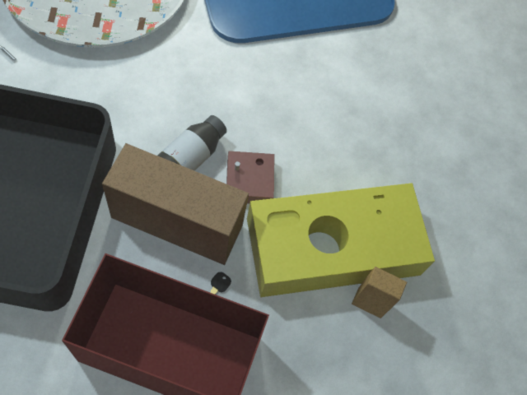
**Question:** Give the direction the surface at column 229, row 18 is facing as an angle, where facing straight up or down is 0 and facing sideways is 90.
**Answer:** About 0°

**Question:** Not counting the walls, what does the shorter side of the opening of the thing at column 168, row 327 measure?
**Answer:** About 9 centimetres

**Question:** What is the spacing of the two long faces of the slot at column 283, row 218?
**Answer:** About 2 centimetres

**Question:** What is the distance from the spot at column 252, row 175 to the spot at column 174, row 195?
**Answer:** About 13 centimetres

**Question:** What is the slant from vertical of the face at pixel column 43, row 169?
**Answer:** About 90°

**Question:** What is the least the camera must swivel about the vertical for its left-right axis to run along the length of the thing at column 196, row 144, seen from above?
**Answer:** About 49°

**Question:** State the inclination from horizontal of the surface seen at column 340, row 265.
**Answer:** About 0°

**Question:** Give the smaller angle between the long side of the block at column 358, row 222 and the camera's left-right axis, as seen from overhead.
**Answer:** About 10°

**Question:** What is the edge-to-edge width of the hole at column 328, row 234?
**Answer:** About 5 centimetres

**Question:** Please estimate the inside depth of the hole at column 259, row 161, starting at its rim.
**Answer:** About 1 centimetre

